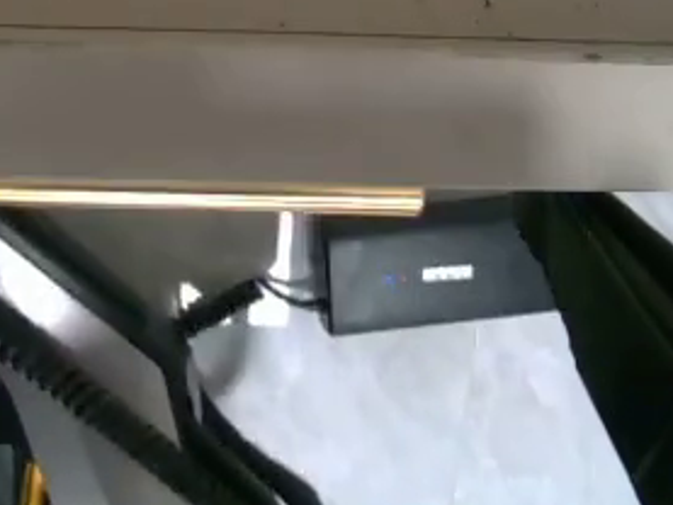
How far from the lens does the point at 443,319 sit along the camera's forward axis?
723 mm

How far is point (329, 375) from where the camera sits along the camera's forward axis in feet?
2.502

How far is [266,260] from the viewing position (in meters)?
0.711

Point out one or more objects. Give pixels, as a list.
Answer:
- handle (117, 200)

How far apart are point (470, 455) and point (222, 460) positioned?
386 mm

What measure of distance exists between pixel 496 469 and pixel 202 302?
34.3cm

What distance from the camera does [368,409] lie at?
2.575 ft

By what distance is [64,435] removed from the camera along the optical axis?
44.6cm

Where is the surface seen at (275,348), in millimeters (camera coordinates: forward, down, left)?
(741, 89, 59)

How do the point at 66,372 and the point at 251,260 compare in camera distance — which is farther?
the point at 251,260

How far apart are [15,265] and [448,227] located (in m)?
0.393

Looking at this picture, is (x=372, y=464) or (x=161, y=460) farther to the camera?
(x=372, y=464)

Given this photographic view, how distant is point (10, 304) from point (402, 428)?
0.474 m

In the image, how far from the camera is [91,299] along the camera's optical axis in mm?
436

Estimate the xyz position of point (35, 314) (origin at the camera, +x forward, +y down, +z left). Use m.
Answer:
(0.420, 0.036, 0.167)

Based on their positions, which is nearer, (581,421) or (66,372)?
(66,372)

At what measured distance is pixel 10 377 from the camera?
1.393 feet

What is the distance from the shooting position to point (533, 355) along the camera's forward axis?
792 mm
